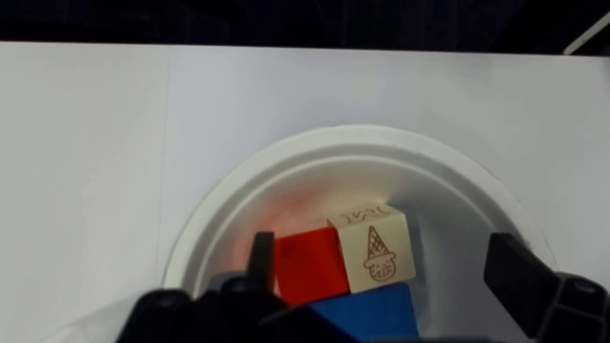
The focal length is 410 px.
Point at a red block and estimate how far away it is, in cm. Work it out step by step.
Position in the image: (311, 273)
Opposite edges: (301, 233), (316, 300)
Apparent size = sqrt((316 - 301)^2 + (300 - 233)^2) = 69 px
True size ≈ 3.1 cm
Distance = focal length * true size / apparent size = 410 * 3.1 / 69 = 18.4 cm
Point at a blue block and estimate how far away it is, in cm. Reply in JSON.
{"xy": [372, 313], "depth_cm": 18.0}
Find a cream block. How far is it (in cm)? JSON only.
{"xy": [380, 253], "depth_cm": 18.2}
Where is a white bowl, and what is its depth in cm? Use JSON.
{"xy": [355, 133], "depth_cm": 17.4}
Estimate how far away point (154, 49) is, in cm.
23.4
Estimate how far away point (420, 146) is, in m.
0.172
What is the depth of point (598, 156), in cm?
21.7
